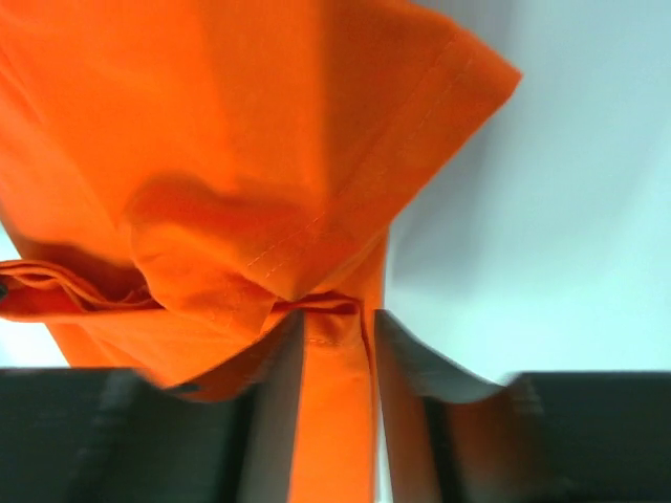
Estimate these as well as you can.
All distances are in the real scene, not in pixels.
Input: Length of the straight line joining the point at (143, 337) and the point at (347, 265)?
Output: 127 millimetres.
Input: What's the depth of the point at (177, 178) in this frame?
Output: 153 millimetres.
Input: From where this photo was taken, how far away is the point at (143, 337)?
Output: 205 millimetres.
Input: Work out how far the point at (589, 282) is from the camera's viewpoint.
Output: 135 millimetres.
Input: what depth is the point at (538, 212) at
Output: 127 millimetres.
Input: how far is the point at (538, 212) from the point at (266, 84) in real life
Output: 91 millimetres.
Input: Report the point-to-point distance between the point at (589, 282) and the point at (81, 254).
Output: 226 millimetres.
Input: More than 90 millimetres between the camera and the point at (347, 265)? Reply YES or NO.
Output: YES.
